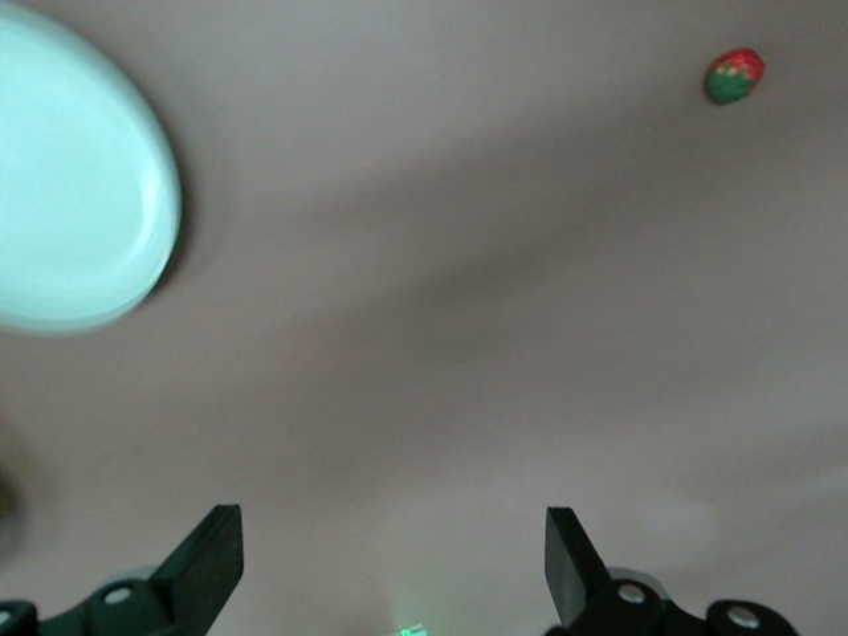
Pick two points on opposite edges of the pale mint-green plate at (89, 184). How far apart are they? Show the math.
Physical size ≈ 18.9 cm
Edges: (90, 45), (90, 327)
Size in the image = 327 − 45 = 282 px
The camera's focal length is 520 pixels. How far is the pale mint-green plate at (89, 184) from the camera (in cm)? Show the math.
Depth = focal length × physical size / size in the image = 520 × 18.9 / 282 = 34.9 cm
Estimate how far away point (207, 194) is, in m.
0.359
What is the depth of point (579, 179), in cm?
37.0
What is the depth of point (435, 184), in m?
0.366
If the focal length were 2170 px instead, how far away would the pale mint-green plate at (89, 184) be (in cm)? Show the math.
Depth = focal length × physical size / size in the image = 2170 × 18.9 / 282 = 145.4 cm
